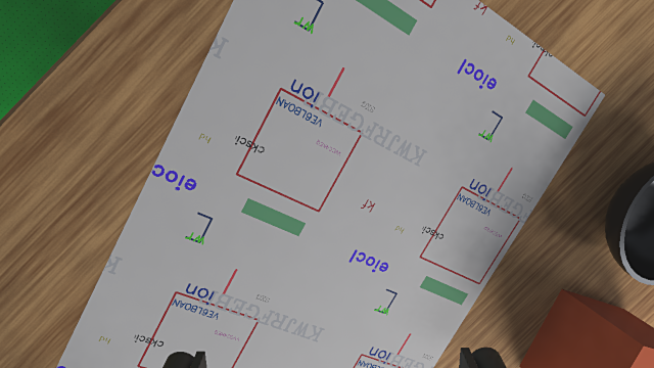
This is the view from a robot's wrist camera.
Question: How much distance lies between the spot at pixel (x=614, y=135) and the cube at (x=590, y=336), point to point?
Answer: About 12.4 centimeters.

Question: Between the spot at pixel (x=135, y=296) and the spot at pixel (x=12, y=269), how far is it?
Answer: Roughly 5.7 centimeters.

Question: Which is farther out, the cube at (x=590, y=336) or the spot at pixel (x=265, y=26)?
Answer: The cube at (x=590, y=336), it's more distant.

